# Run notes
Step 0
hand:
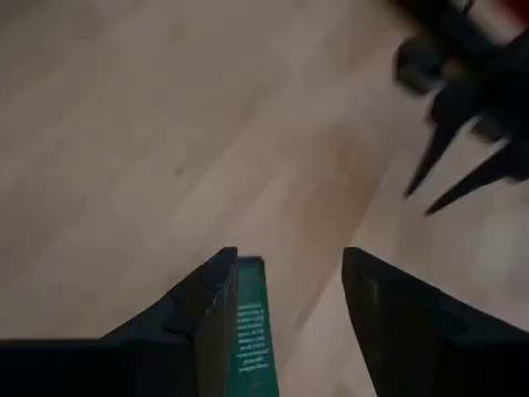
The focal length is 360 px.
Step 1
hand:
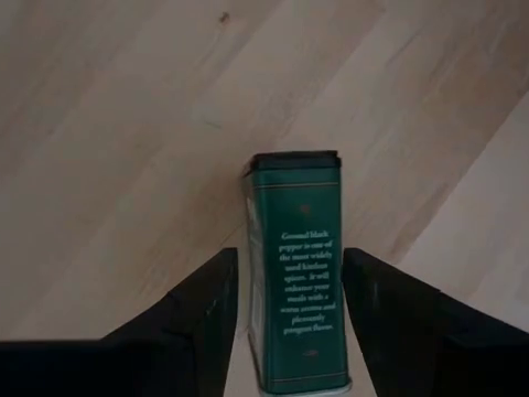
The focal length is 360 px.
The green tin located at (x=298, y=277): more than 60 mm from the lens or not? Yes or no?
Yes.
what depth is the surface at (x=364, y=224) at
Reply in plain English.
The camera is separated from the surface at (x=364, y=224) by 181 mm.
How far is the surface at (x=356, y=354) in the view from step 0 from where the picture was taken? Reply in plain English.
The surface at (x=356, y=354) in the view from step 0 lies at roughly 278 mm from the camera.
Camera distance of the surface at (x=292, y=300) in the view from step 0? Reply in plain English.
The depth of the surface at (x=292, y=300) in the view from step 0 is 271 mm.
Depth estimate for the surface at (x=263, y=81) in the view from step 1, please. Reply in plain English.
The surface at (x=263, y=81) in the view from step 1 lies at roughly 175 mm from the camera.
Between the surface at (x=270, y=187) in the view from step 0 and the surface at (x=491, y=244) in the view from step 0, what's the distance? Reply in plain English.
The direct distance between the surface at (x=270, y=187) in the view from step 0 and the surface at (x=491, y=244) in the view from step 0 works out to 261 mm.
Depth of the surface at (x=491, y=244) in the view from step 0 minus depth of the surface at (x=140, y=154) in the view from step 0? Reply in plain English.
The surface at (x=491, y=244) in the view from step 0 is farther from the camera than the surface at (x=140, y=154) in the view from step 0 by 123 mm.
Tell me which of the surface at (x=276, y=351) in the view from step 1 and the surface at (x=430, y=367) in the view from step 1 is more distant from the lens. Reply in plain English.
Of the surface at (x=276, y=351) in the view from step 1 and the surface at (x=430, y=367) in the view from step 1, the one farther from the camera is the surface at (x=276, y=351) in the view from step 1.
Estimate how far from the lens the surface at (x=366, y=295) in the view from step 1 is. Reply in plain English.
From the lens, the surface at (x=366, y=295) in the view from step 1 is about 87 mm away.
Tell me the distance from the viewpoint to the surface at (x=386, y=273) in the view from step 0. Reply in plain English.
The camera is separated from the surface at (x=386, y=273) in the view from step 0 by 85 mm.
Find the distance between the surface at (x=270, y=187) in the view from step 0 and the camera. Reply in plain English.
From the lens, the surface at (x=270, y=187) in the view from step 0 is about 293 mm away.
